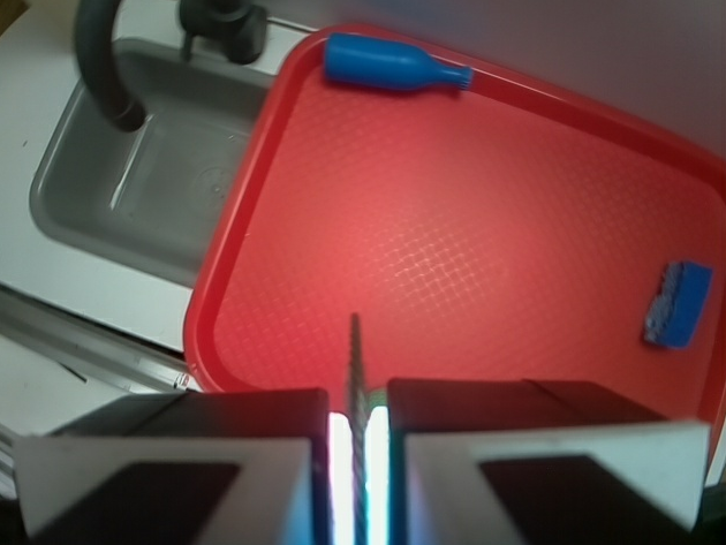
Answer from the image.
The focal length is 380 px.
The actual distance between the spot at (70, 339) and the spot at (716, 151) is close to 55 cm.
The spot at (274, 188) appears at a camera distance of 29 cm.
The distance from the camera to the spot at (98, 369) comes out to 26 cm.
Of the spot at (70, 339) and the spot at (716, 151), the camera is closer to the spot at (70, 339).
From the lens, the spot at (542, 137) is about 31 cm away.
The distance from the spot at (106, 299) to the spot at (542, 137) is 37 cm.
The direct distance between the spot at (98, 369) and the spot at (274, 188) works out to 19 cm.
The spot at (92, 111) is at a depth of 29 cm.
